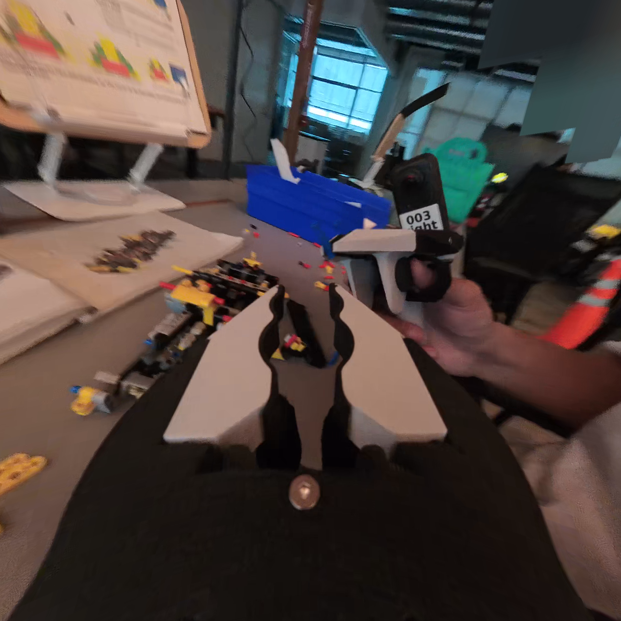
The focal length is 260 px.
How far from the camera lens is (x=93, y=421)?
7.07 inches

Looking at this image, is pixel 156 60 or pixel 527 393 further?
pixel 156 60

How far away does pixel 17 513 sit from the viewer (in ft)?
0.447

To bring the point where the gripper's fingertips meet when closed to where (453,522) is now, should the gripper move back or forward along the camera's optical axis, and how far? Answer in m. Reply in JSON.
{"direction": "back", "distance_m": 0.107}

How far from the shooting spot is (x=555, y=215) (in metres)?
0.979

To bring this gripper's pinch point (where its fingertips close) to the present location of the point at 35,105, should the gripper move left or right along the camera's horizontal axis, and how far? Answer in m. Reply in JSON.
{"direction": "left", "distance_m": 0.325}

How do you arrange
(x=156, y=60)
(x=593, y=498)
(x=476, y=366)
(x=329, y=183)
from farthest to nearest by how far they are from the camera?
(x=329, y=183)
(x=156, y=60)
(x=476, y=366)
(x=593, y=498)

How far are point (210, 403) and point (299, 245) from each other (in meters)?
0.486

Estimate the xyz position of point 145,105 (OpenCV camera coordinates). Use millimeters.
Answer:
(-259, -322, 409)

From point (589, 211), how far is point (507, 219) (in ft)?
0.929

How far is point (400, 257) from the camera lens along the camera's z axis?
189 mm

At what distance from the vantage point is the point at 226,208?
24.09 inches

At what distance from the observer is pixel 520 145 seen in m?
4.697

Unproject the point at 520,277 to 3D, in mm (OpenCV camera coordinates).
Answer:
(700, -109, 867)

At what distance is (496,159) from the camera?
193.46 inches

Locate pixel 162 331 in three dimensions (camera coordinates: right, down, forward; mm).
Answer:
(-113, 16, 200)

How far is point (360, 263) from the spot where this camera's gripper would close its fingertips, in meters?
0.068

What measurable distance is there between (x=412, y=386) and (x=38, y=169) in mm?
2285

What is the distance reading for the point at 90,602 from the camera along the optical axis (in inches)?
1.48

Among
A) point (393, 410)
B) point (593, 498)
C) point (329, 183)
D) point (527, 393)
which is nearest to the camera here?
point (393, 410)

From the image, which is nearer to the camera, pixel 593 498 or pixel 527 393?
pixel 593 498

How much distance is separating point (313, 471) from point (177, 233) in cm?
41.6

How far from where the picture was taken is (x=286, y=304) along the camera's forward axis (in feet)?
1.123

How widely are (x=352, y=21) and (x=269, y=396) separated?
20.496ft

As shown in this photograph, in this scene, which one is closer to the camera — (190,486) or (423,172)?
(190,486)

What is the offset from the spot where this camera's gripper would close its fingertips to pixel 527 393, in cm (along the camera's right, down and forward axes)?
(23.0, 10.2, 12.4)

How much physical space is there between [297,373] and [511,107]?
286.50 inches
